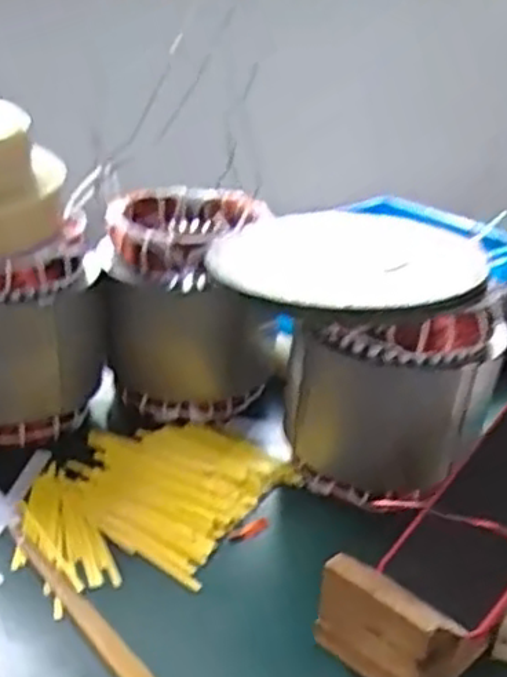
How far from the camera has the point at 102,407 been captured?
2.535 ft

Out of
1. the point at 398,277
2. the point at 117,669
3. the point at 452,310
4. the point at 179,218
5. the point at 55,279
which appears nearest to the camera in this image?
the point at 117,669

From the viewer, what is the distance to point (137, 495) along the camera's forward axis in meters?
0.63

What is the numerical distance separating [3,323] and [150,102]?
3.333 ft

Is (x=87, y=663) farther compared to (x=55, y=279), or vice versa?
(x=55, y=279)

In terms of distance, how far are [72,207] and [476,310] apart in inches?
12.97

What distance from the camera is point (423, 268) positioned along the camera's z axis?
2.348 ft

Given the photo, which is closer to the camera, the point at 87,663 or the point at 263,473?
the point at 87,663

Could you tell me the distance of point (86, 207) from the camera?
0.72 meters

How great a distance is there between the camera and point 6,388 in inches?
28.38

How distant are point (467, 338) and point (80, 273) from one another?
0.31 m

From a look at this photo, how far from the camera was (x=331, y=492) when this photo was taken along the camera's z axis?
2.142 feet

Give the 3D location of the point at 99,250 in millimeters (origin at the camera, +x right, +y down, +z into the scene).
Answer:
(-137, -75, 785)

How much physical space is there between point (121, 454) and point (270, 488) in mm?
123

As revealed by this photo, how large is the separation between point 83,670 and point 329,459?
25.5 centimetres

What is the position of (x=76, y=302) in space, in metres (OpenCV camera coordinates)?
(-0.138, -0.026, 0.679)

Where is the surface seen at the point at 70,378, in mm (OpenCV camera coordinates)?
(-157, 36, 738)

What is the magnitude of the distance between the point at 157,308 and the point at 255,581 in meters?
0.24

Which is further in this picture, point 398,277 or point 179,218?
point 179,218

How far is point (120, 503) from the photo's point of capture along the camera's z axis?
62.1 cm

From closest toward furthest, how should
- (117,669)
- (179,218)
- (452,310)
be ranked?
1. (117,669)
2. (452,310)
3. (179,218)

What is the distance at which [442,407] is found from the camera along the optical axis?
1.982ft

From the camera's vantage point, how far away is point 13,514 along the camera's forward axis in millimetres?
609
